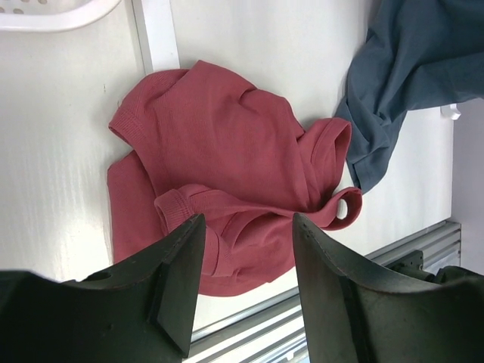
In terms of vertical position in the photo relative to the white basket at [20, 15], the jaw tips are further down.
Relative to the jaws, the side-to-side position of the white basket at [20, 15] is 13.1 centimeters to the left.
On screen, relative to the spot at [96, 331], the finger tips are higher.
